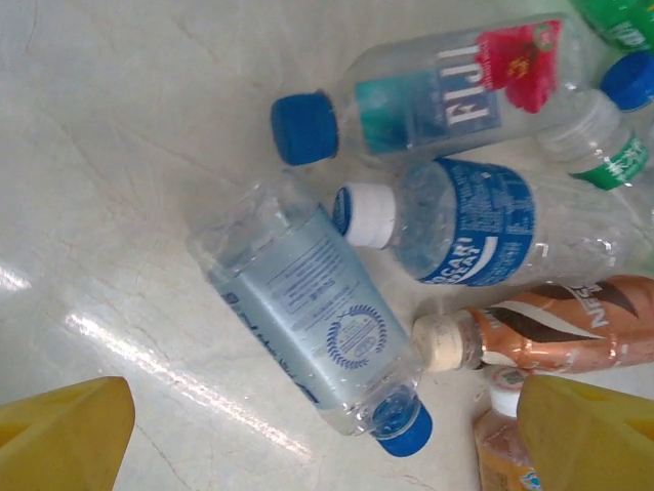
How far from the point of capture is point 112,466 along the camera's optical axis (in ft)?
0.277

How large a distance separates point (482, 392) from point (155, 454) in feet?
0.686

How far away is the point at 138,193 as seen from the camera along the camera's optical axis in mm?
188

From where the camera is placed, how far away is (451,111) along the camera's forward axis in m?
0.179

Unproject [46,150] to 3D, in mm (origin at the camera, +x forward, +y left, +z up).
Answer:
(173, 123, 42)

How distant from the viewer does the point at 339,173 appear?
22.0cm

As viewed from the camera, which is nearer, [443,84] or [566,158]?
[443,84]

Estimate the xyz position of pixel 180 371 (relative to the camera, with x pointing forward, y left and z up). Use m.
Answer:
(0.207, 0.076, -0.066)

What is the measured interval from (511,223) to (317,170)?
0.326 ft

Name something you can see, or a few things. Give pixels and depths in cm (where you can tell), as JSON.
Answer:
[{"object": "blue-labelled bottle", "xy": [461, 230], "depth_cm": 17.8}, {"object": "brown bottle", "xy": [563, 327], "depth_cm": 22.6}, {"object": "table", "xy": [122, 152], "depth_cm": 18.3}, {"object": "Fiji bottle", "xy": [440, 91], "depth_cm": 17.4}, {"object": "square clear bottle", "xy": [307, 327]}]

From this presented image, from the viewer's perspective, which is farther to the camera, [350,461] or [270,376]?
[350,461]

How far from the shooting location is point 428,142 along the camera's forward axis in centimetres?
18.1

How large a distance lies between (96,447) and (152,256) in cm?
12.7

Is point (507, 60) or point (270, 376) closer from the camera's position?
point (507, 60)

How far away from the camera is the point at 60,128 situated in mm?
174

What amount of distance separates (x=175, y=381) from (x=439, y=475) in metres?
0.191

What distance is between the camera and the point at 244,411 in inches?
8.73

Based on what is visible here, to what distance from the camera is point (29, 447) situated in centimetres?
6.1
